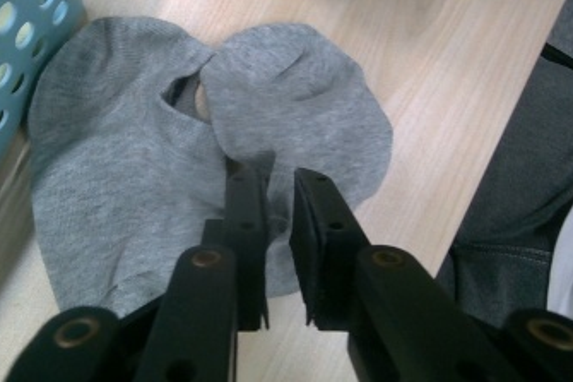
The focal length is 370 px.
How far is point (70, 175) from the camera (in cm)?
13.2
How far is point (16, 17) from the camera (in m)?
0.107
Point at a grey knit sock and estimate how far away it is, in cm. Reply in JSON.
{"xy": [129, 165], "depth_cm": 14.5}
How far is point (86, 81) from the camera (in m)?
0.139
